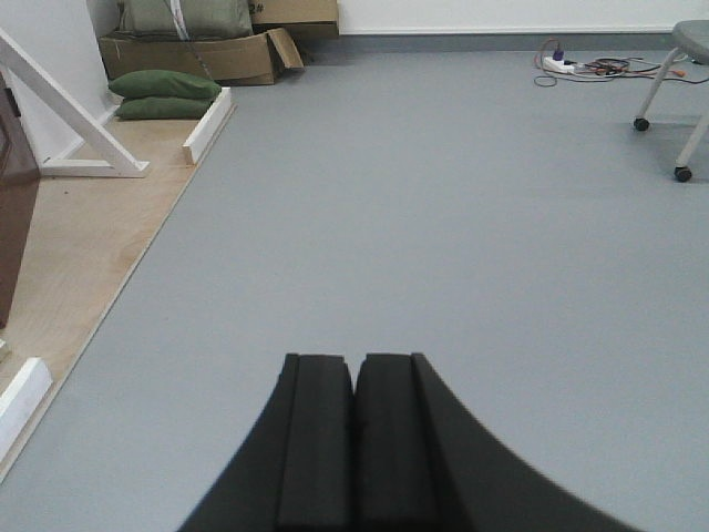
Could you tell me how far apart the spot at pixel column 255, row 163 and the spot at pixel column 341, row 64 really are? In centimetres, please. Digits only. 127.7
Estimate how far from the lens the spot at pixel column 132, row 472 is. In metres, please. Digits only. 1.103
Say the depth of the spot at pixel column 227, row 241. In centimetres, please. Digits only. 176.6
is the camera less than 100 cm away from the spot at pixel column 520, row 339 Nope
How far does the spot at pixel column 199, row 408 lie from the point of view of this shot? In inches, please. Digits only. 48.3
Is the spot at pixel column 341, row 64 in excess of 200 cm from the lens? Yep
